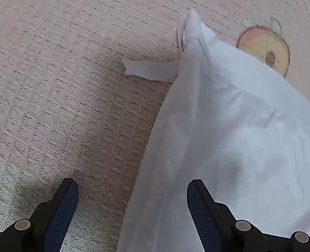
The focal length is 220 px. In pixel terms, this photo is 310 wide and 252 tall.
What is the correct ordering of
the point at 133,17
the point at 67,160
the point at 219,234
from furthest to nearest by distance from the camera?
the point at 133,17 → the point at 67,160 → the point at 219,234

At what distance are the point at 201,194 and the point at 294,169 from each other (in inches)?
4.12

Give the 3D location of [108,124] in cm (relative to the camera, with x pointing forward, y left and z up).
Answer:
(12.8, 2.7, 0.1)

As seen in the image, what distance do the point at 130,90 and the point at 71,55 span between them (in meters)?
0.05

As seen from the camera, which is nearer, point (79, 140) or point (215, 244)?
point (215, 244)

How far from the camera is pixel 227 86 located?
5.55 inches

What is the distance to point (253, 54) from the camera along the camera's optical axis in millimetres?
171

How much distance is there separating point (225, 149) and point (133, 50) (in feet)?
0.29

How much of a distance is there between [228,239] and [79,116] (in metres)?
0.10

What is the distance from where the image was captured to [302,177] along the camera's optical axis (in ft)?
0.49

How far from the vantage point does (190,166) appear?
12.4 cm

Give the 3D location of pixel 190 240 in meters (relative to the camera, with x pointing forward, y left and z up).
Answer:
(0.111, -0.022, -0.065)

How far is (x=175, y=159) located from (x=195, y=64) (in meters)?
0.06

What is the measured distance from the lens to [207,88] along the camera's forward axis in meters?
0.14

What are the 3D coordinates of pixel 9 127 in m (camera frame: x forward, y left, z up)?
(0.106, 0.084, -0.001)

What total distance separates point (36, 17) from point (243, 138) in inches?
6.64

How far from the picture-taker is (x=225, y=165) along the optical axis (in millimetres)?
128

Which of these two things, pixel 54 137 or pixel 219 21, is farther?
pixel 219 21

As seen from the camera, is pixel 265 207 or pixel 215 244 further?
pixel 265 207

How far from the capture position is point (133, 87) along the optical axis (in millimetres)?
139

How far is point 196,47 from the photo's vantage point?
14.1 cm

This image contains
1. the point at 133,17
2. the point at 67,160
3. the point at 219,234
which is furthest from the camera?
the point at 133,17

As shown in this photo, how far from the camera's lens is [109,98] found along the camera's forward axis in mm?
132
